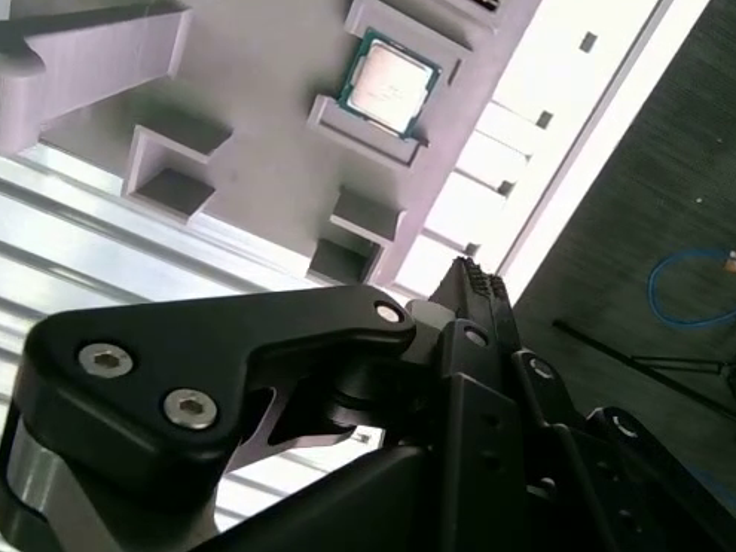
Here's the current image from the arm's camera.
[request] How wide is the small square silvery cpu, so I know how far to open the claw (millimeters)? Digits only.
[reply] 36
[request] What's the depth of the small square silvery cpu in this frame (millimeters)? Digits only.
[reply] 271
